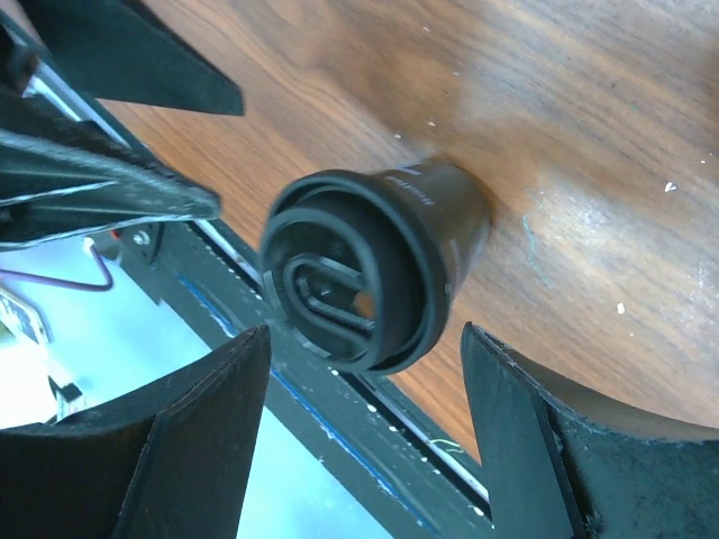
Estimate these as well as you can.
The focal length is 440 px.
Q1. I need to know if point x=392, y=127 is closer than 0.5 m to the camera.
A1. yes

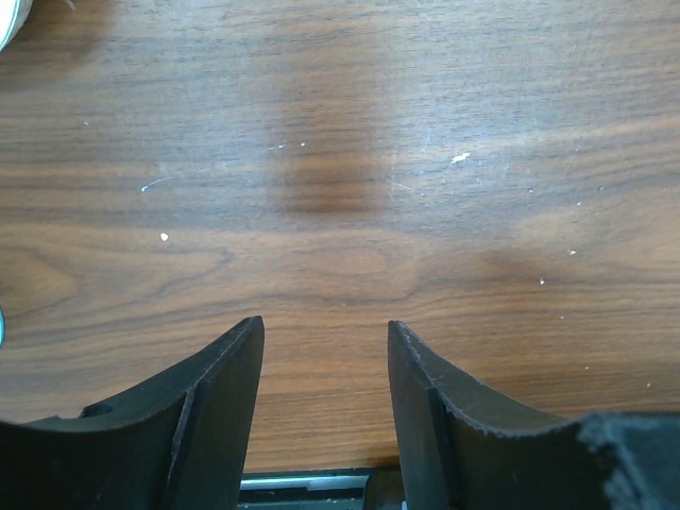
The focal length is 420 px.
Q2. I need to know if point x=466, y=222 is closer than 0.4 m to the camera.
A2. yes

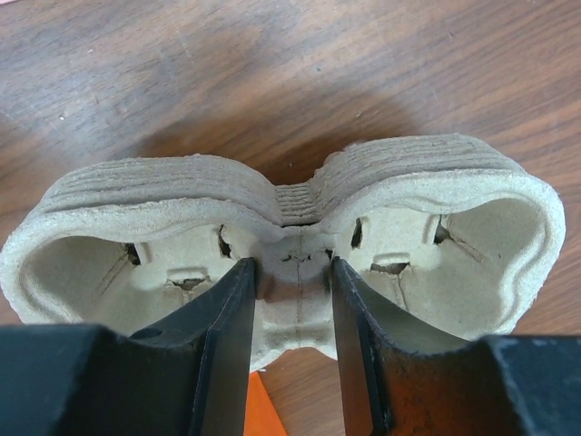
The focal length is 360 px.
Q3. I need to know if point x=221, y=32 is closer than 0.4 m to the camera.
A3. yes

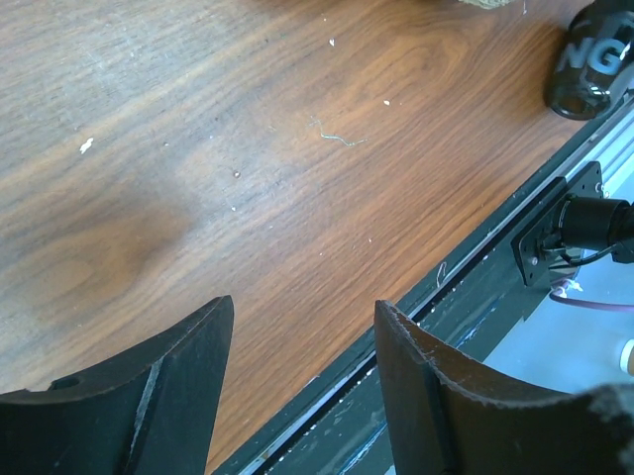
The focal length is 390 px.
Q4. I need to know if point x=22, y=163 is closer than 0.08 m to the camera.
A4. no

